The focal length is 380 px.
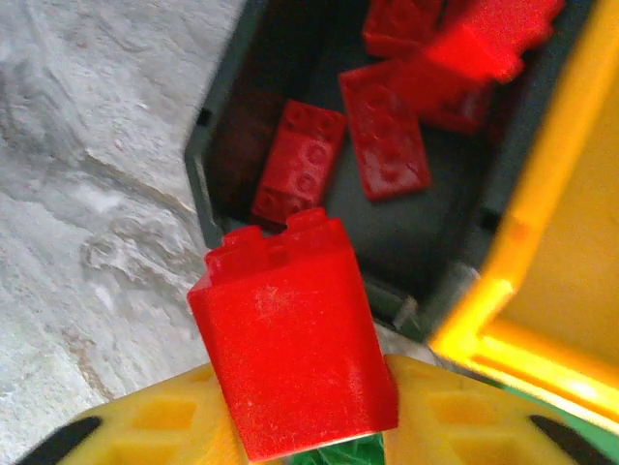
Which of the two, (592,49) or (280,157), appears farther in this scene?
(280,157)

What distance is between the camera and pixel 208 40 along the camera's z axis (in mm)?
237

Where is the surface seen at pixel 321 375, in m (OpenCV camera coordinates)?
(0.002, 0.026, 0.069)

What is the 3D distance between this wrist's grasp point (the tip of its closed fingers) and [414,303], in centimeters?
8.1

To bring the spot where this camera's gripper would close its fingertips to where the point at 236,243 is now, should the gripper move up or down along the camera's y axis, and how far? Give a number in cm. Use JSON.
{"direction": "up", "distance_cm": 3.3}

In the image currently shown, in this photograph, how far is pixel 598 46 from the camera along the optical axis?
0.120 metres

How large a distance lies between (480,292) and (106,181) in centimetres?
23.4

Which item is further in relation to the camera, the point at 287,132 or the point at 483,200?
the point at 287,132

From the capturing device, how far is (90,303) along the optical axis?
0.248 m

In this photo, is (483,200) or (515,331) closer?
(483,200)

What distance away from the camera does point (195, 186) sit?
0.529ft

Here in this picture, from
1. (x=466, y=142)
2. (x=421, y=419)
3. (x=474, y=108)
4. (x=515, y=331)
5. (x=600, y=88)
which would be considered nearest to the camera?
(x=421, y=419)

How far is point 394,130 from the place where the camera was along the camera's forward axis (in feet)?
0.607

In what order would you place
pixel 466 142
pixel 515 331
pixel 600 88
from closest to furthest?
pixel 600 88
pixel 515 331
pixel 466 142

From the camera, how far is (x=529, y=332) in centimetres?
15.6

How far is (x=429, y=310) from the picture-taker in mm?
152

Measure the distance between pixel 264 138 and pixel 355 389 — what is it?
0.479ft

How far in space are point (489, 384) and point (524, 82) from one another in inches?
5.45

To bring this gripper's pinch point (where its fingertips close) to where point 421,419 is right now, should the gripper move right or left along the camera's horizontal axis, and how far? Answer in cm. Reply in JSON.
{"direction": "right", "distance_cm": 1.7}

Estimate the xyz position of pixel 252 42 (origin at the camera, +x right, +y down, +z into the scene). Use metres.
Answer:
(-0.023, -0.075, 0.149)

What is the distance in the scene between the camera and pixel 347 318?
0.068 m

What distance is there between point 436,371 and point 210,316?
1.94 inches

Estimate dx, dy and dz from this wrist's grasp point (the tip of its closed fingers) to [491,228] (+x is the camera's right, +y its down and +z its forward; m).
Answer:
(0.059, -0.037, 0.031)

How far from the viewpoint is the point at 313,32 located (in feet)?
0.637

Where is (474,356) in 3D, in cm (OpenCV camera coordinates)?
(7.0, 5.2, 16.0)

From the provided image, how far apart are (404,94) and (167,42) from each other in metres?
0.164

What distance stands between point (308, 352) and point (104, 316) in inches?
8.81
